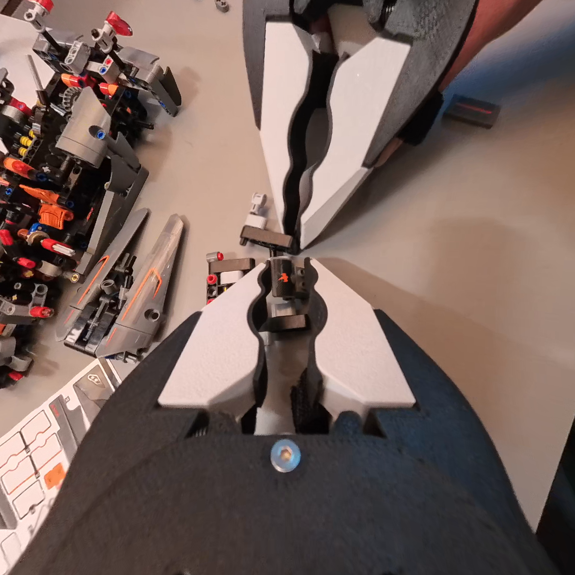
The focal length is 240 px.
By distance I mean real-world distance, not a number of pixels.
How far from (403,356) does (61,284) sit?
0.243 m

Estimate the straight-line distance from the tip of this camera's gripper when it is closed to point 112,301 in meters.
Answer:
0.121

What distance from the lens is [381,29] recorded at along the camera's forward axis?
0.294ft

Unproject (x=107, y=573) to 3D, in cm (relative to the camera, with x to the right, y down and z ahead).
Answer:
(-2.7, 4.3, 3.6)

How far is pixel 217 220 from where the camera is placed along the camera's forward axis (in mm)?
181

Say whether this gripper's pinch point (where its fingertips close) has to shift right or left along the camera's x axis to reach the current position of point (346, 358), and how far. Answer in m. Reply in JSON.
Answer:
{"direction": "right", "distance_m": 0.018}

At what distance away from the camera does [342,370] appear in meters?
0.071

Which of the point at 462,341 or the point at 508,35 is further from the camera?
the point at 508,35

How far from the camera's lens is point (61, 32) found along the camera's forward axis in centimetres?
19.4

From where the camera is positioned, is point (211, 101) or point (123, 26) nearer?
point (123, 26)

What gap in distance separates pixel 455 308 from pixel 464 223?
0.183 feet

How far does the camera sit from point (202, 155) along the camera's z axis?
193 mm

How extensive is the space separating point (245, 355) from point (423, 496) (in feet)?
0.172

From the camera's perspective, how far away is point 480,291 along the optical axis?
0.146 meters

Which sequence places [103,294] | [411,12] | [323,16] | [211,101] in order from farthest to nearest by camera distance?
[211,101] → [103,294] → [323,16] → [411,12]

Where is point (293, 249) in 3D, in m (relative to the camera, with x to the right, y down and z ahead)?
(0.004, -0.026, 0.160)

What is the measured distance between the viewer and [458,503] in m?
0.043

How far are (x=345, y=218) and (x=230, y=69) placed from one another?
0.168m

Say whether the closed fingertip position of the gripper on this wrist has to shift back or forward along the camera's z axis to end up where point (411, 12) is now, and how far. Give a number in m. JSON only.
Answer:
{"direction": "back", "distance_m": 0.071}

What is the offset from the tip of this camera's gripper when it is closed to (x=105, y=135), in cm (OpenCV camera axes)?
(-12.1, -8.5, 0.8)

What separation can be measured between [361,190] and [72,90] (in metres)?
0.238

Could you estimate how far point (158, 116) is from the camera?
0.680 ft

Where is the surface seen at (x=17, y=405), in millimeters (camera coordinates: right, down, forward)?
(-197, 86, 176)

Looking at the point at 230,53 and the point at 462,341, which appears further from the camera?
the point at 230,53

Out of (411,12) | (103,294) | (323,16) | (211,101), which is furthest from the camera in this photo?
(211,101)

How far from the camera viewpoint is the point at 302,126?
12.6cm

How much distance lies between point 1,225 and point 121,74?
0.143 m
